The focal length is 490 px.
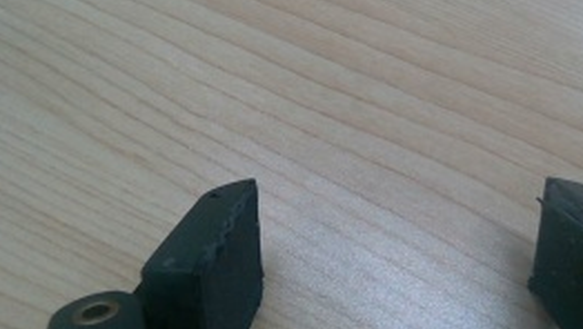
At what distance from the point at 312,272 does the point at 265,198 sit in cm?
2.2

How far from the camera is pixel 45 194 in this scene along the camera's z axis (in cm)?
12.9

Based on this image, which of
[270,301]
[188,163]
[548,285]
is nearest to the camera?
[548,285]

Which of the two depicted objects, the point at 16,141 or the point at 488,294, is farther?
the point at 16,141

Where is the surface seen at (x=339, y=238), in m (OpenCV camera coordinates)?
(0.011, 0.017, 0.112)

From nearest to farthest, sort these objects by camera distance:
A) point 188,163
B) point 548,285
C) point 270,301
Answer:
point 548,285, point 270,301, point 188,163

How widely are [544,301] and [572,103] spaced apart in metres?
0.059

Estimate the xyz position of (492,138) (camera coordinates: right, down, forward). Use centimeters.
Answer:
(5.2, -0.7, 12.1)

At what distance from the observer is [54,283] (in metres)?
0.116

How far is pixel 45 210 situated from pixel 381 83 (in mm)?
92

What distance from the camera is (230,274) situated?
0.076m

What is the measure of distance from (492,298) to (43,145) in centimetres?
12.0

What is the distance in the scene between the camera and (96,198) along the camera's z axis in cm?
12.6

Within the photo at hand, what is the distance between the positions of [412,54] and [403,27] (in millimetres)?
11

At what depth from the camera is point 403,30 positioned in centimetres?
14.5

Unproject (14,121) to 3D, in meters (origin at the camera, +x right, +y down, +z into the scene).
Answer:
(-0.075, -0.012, 0.143)

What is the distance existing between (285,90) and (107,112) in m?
0.049

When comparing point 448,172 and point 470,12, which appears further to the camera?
point 470,12

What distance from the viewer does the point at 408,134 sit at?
0.125 meters

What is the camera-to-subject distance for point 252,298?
0.097 meters

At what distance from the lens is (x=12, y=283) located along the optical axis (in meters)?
0.117

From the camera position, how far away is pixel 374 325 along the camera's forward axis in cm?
10.0

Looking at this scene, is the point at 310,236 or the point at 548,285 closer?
the point at 548,285
